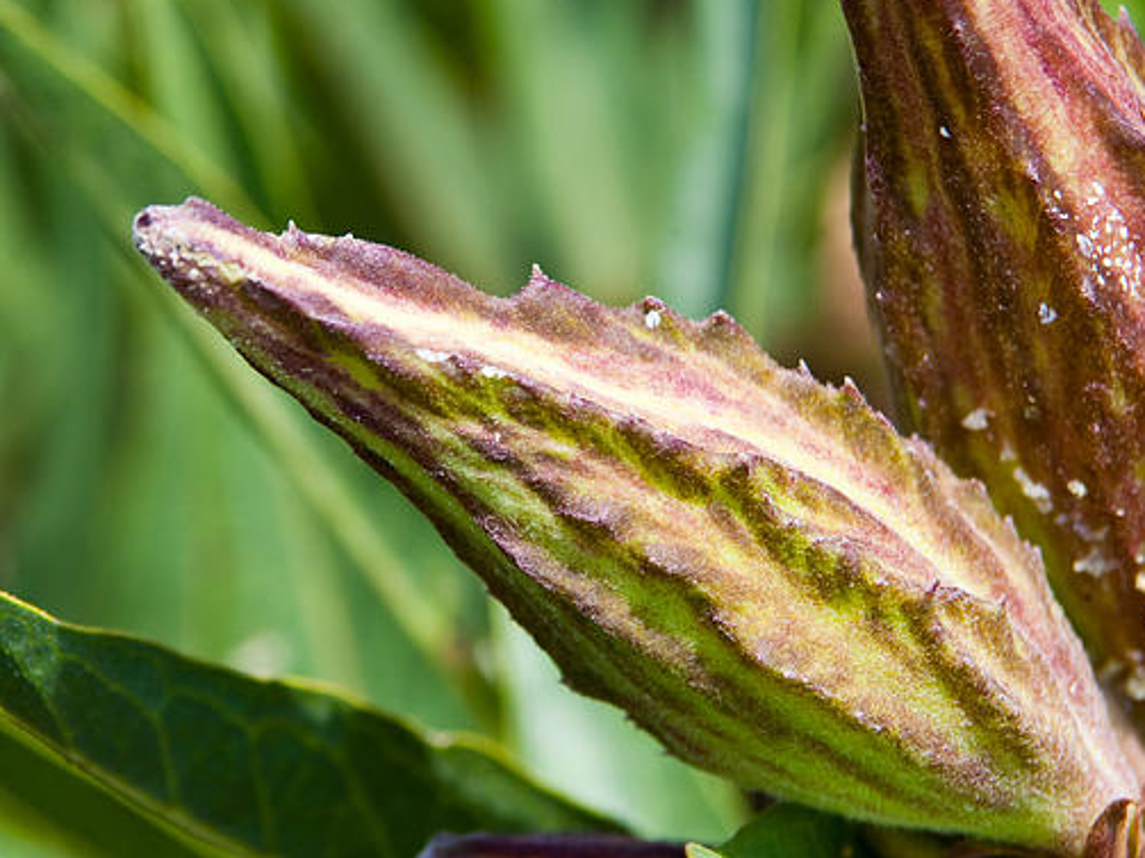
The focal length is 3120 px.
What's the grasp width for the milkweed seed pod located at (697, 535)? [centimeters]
2.1
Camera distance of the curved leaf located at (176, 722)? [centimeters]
20.7
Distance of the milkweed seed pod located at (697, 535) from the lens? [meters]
0.175
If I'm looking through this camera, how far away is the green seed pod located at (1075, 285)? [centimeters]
18.6
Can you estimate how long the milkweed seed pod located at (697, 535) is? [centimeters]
6.6
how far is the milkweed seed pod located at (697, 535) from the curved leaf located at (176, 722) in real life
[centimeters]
4.7
